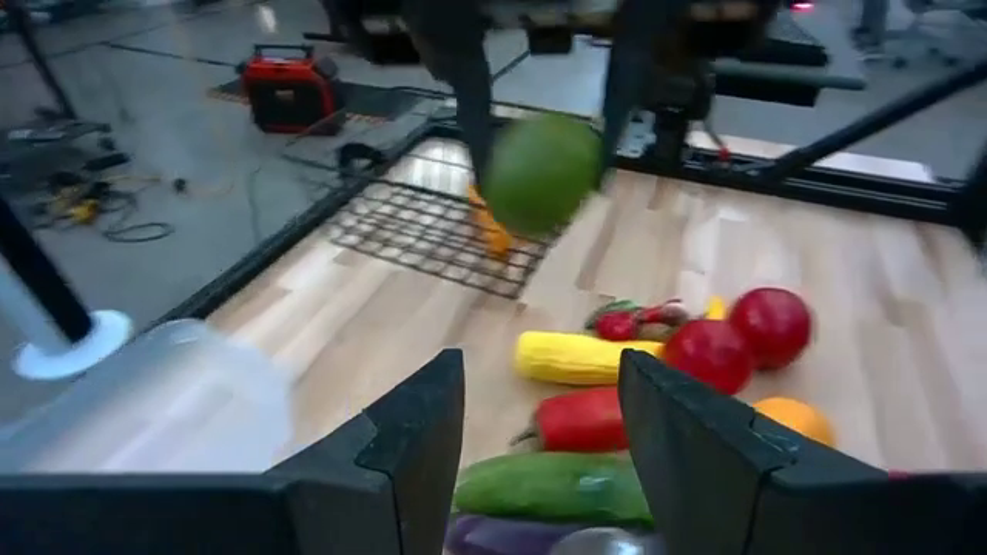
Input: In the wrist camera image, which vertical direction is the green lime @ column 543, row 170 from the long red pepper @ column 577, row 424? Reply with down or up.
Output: up
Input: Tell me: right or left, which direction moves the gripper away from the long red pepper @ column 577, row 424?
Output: left
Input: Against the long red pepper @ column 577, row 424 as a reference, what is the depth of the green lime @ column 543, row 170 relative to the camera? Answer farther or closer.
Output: closer
